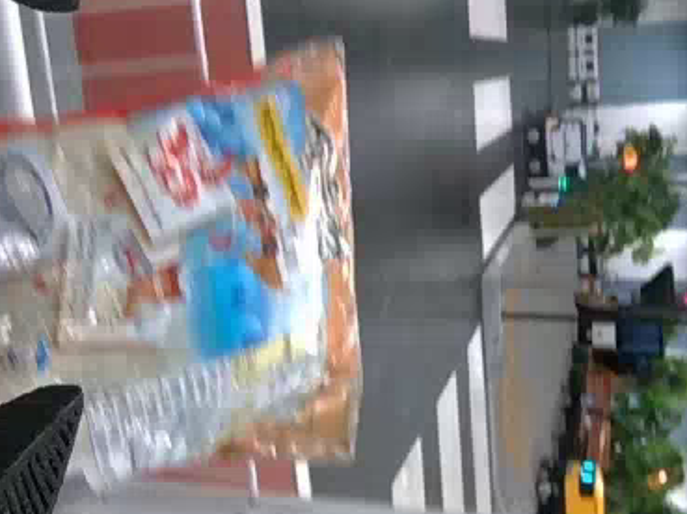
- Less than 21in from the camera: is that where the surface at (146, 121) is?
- Yep.
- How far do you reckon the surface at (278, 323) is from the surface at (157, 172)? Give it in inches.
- Around 2.6in.
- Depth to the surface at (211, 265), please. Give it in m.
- Around 0.236m.
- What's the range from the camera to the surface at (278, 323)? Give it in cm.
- Around 25.6cm.
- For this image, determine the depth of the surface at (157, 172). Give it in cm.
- Around 23.0cm.
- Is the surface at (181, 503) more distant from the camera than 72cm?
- Nope.
